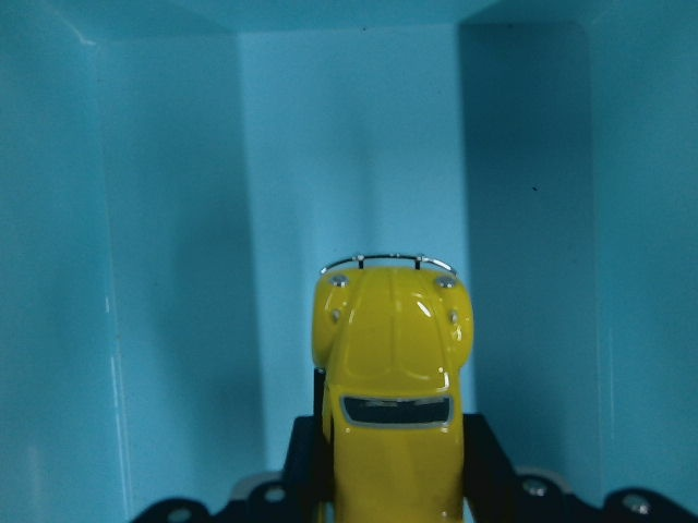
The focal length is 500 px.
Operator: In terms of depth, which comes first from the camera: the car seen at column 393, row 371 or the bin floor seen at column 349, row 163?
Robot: The car.
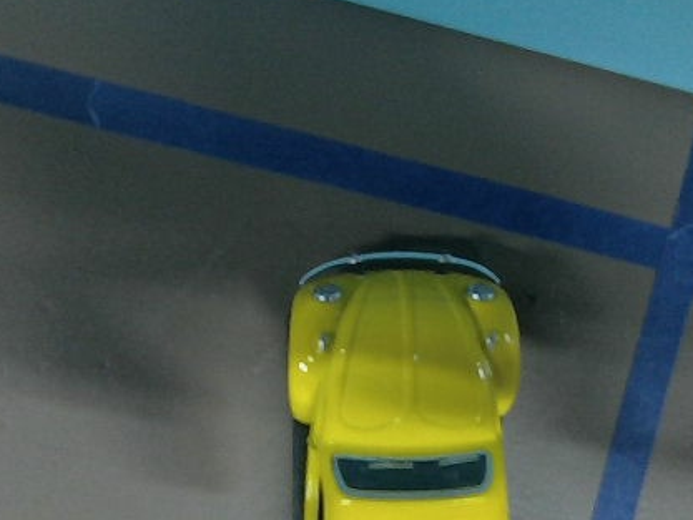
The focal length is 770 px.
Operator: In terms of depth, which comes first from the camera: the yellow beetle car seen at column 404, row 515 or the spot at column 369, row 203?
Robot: The yellow beetle car seen at column 404, row 515.
